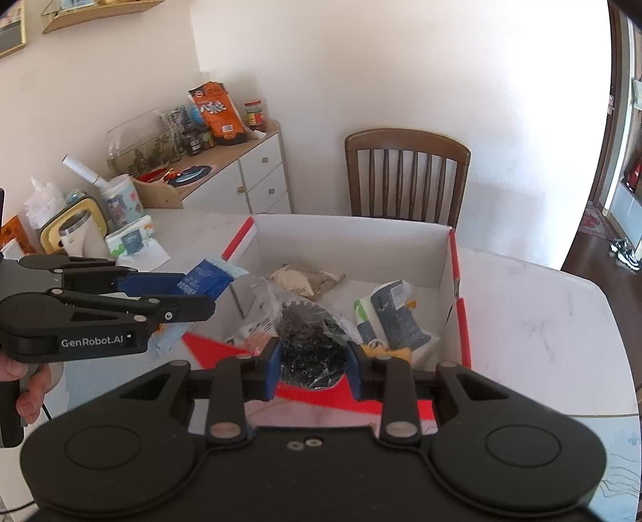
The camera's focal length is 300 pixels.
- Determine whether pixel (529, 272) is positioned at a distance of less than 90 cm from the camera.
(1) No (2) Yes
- (2) Yes
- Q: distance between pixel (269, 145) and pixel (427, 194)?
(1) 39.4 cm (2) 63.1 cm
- (2) 63.1 cm
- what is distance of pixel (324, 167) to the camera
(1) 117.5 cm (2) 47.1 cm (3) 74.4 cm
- (1) 117.5 cm
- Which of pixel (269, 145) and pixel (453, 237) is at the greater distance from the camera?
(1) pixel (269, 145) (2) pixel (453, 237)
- (1) pixel (269, 145)
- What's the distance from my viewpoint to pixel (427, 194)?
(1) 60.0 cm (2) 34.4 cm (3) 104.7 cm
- (3) 104.7 cm
